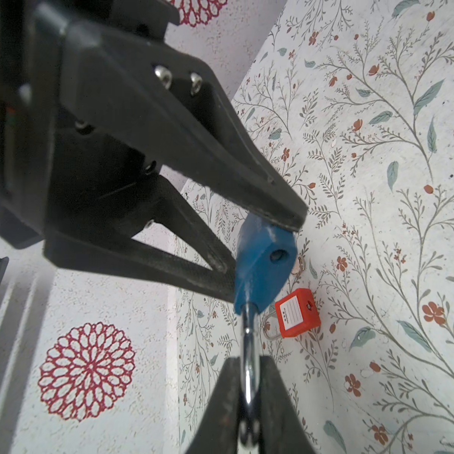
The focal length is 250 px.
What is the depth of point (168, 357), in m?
0.613
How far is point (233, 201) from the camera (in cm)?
8.2
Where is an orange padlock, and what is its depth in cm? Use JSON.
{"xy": [298, 317], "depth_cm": 27.5}
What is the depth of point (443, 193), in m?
0.201
